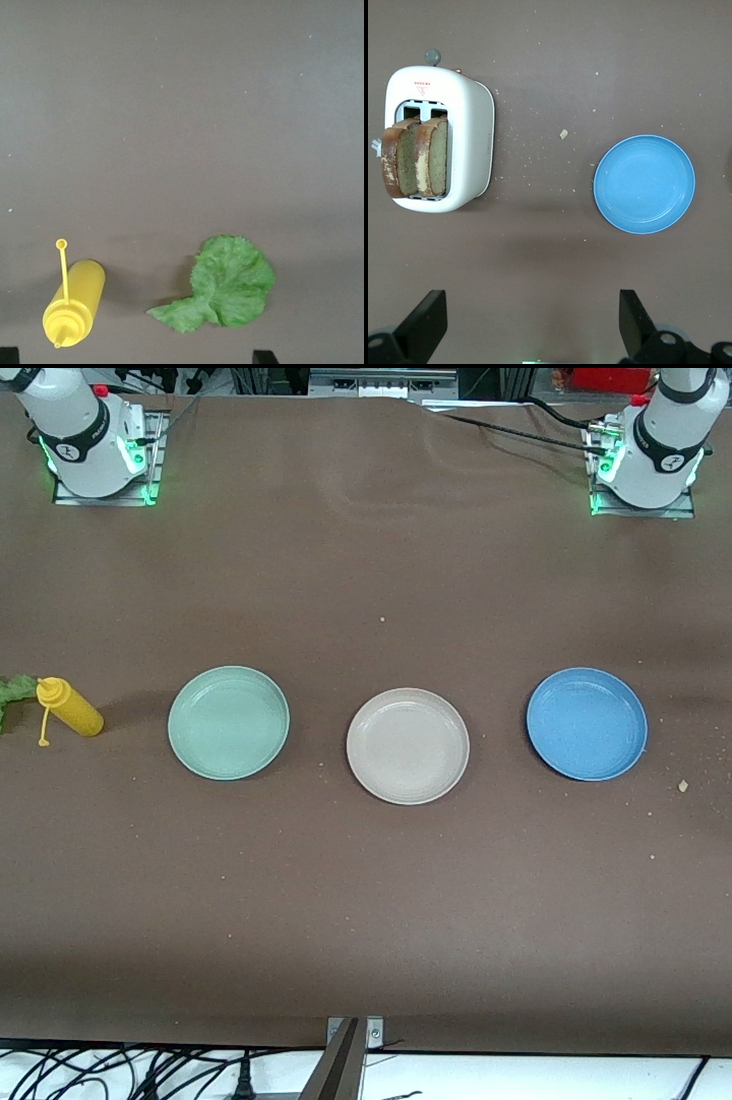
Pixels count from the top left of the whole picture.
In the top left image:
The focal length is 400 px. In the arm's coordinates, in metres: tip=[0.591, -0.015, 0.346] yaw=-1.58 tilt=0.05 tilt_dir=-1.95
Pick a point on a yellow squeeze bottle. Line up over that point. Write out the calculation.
Yellow squeeze bottle: pixel (74, 303)
Going straight down, the gripper lands at: (143, 225)
Gap right in the picture: about -0.068 m
Gap up in the picture: about -0.053 m
Picture right, in the arm's axes = (cos(yaw), sin(yaw)) = (cos(-1.58), sin(-1.58)) = (-0.009, -1.000)
Picture up, in the arm's axes = (-sin(yaw), cos(yaw)) = (1.000, -0.009)
Move = gap right * picture right + gap up * picture up = -0.068 * (-0.009, -1.000) + (-0.053) * (1.000, -0.009) = (-0.052, 0.068) m
New position = tip + move = (0.591, -0.015) + (-0.052, 0.068) = (0.539, 0.053) m
Distance to move = sqrt((-0.052)^2 + 0.068^2) = 0.086 m
Lined up to begin with (within 0.02 m)? 0.086 >= 0.02, so no
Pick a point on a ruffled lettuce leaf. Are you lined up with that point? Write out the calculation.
Ruffled lettuce leaf: pixel (225, 287)
Going straight down, the gripper lands at: (143, 225)
Gap right in the picture: about 0.105 m
Gap up in the picture: about -0.083 m
Picture right, in the arm's axes = (cos(yaw), sin(yaw)) = (cos(-1.58), sin(-1.58)) = (-0.009, -1.000)
Picture up, in the arm's axes = (-sin(yaw), cos(yaw)) = (1.000, -0.009)
Move = gap right * picture right + gap up * picture up = 0.105 * (-0.009, -1.000) + (-0.083) * (1.000, -0.009) = (-0.084, -0.104) m
New position = tip + move = (0.591, -0.015) + (-0.084, -0.104) = (0.507, -0.119) m
Distance to move = sqrt((-0.084)^2 + (-0.104)^2) = 0.134 m
Lined up (within 0.02 m)? 0.134 >= 0.02, so no
